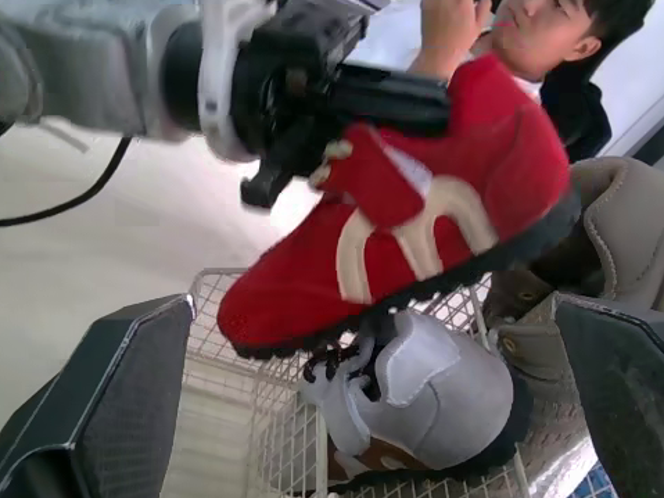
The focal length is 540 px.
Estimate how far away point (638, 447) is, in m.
0.076
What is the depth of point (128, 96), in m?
0.223
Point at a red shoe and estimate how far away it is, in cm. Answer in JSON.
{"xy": [417, 215], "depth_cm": 17.9}
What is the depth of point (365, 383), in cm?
21.2
